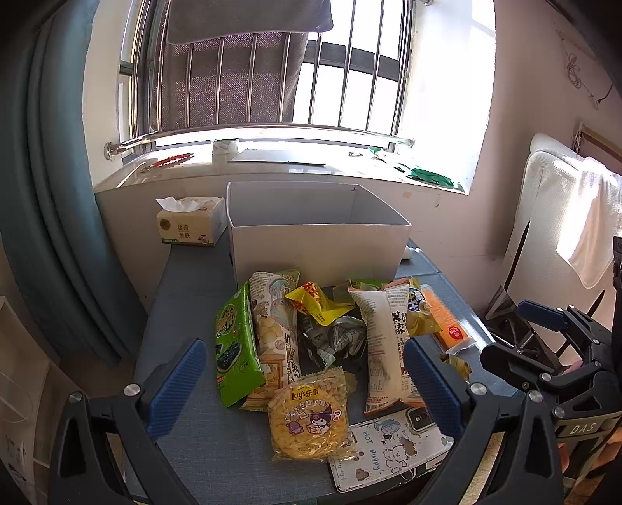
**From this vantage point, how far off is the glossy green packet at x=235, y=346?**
The distance between the camera and the glossy green packet at x=235, y=346 comes out to 247 mm.

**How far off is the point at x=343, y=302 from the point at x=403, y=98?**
The point at x=403, y=98 and the point at x=343, y=302 sit about 1093 mm from each other.

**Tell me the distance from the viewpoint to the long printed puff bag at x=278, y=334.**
From where the picture was taken, the long printed puff bag at x=278, y=334 is about 248 mm away.

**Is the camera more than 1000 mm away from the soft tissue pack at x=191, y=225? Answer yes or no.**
No

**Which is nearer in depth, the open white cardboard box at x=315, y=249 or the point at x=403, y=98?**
Of the open white cardboard box at x=315, y=249 and the point at x=403, y=98, the shallower in depth is the open white cardboard box at x=315, y=249.

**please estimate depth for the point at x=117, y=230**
The point at x=117, y=230 sits 513 mm from the camera.

